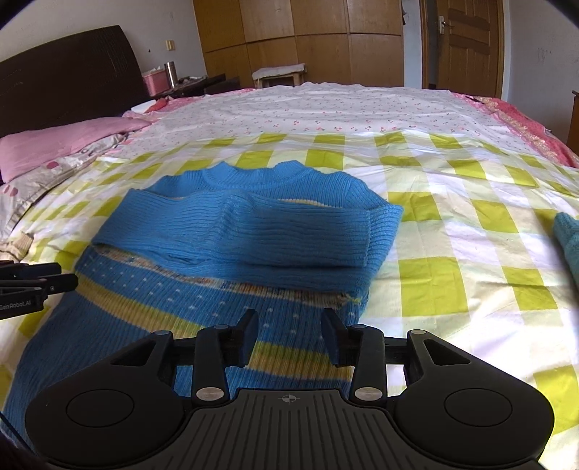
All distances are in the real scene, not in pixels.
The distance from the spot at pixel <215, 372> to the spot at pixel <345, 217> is 0.198 m.
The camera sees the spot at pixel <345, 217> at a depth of 0.240 m.
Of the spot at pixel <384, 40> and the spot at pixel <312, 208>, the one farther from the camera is the spot at pixel <384, 40>.
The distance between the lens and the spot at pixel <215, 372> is 0.065 m.
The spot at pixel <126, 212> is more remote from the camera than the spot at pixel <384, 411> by 0.268 m.
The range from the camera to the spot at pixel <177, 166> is 0.448 m.
